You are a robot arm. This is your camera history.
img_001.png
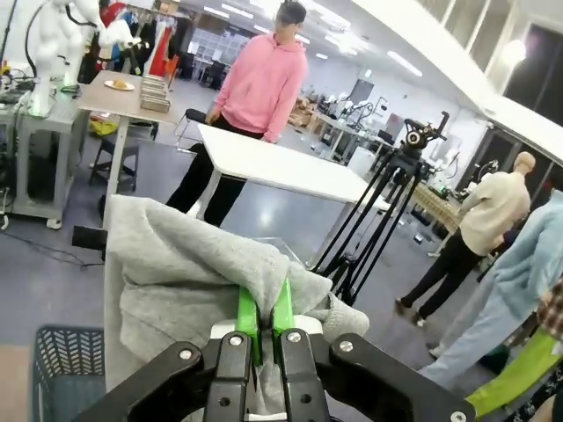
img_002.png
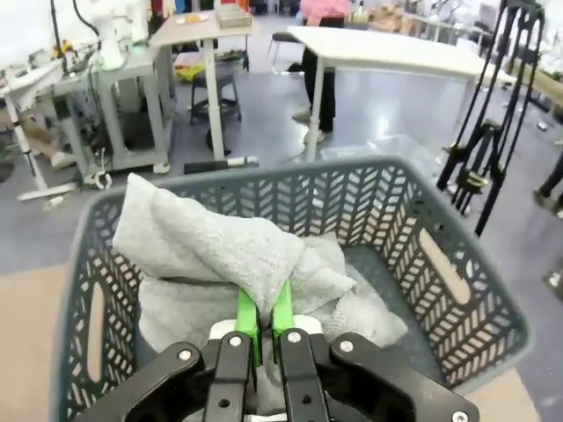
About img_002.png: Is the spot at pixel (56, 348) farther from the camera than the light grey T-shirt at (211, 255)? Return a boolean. True
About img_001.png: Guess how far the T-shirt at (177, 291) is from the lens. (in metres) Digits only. 0.13
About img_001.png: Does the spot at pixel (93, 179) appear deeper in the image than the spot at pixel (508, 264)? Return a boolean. True
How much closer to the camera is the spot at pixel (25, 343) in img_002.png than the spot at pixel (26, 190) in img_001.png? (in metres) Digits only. 1.28
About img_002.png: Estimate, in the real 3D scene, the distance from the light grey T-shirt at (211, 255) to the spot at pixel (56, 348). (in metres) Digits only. 0.13
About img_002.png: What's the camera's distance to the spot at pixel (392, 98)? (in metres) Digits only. 3.06
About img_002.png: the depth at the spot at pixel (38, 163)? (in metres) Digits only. 2.02
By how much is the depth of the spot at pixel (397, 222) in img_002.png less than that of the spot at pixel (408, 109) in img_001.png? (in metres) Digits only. 5.29
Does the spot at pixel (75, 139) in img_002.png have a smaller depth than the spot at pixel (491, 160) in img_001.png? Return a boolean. True
